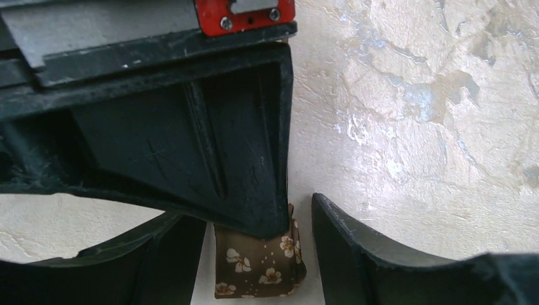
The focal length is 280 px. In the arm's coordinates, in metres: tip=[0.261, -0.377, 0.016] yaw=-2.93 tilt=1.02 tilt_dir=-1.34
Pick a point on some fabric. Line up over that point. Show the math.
Fabric: pixel (260, 271)
Spot straight below the gripper: (259, 198)
Error right in the picture ≈ 0.003 m
Error up in the picture ≈ -0.033 m
Picture right, in the arm's axes = (cos(yaw), sin(yaw)) = (cos(-2.93), sin(-2.93)) = (-0.978, -0.210)
Picture up, in the arm's axes = (-sin(yaw), cos(yaw)) = (0.210, -0.978)
Move = error right × picture right + error up × picture up = 0.003 × (-0.978, -0.210) + (-0.033) × (0.210, -0.978) = (-0.010, 0.032) m
Target = tip + move = (0.261, -0.377) + (-0.010, 0.032) = (0.251, -0.345) m
Length of the move = √((-0.010)² + 0.032²) = 0.034 m
Already lined up (within 0.02 m)? 0.034 ≥ 0.02, so no
